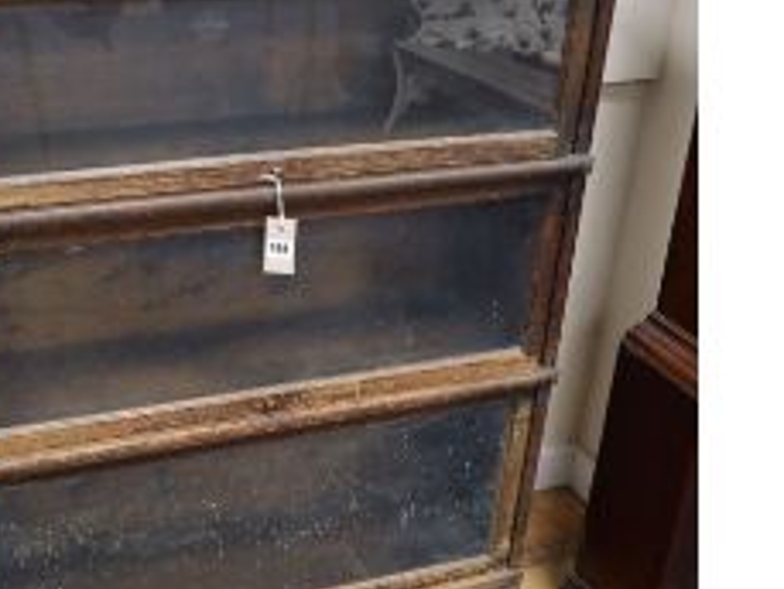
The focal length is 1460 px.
How far away from the viewer does the string on tag at [279, 234] sit?
Approximately 5.6 feet.

Say whether the surface at [535, 234] is located less than 13 feet from the camera that shot this. (Y/N)
Y.

Let me know the depth of the dark wood cabinet at [155, 316].
Approximately 6.0 feet.

